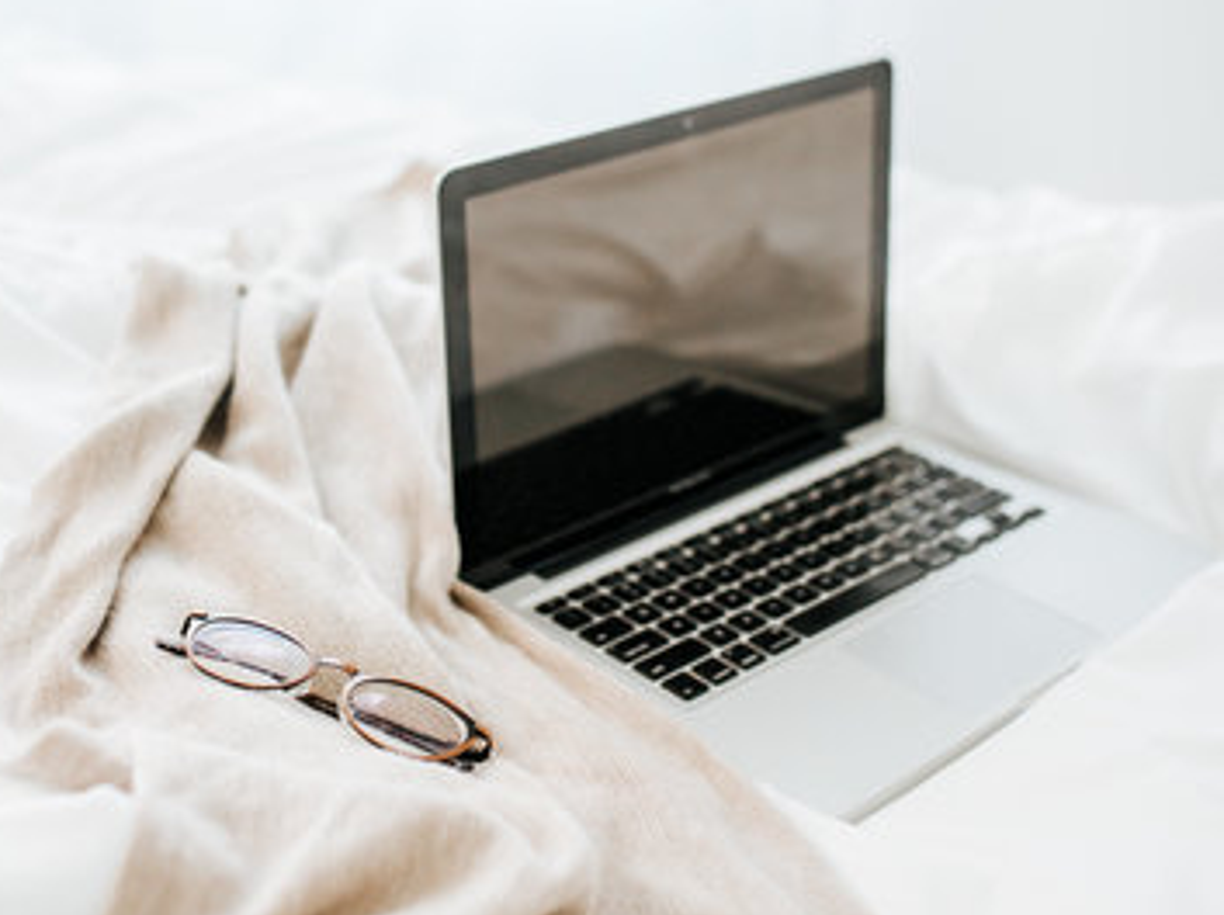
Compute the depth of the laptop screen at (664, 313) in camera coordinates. 1.52 meters
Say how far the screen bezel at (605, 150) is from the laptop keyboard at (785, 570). 0.22 meters
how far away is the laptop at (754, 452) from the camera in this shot 1.57 meters
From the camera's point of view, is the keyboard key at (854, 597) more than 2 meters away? no
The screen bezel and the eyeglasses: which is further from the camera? the screen bezel
